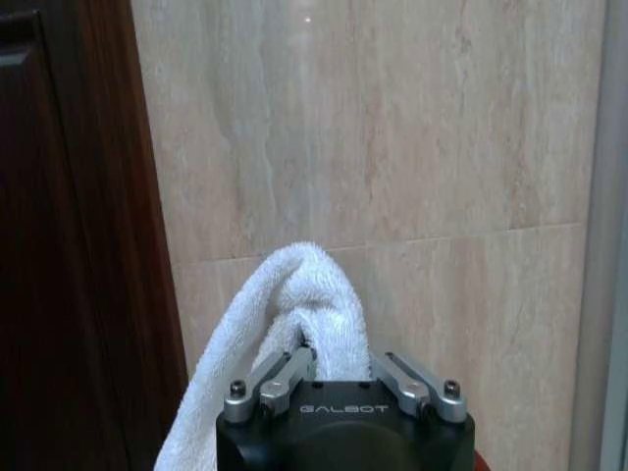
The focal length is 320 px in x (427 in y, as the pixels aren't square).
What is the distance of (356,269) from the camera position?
28.6cm
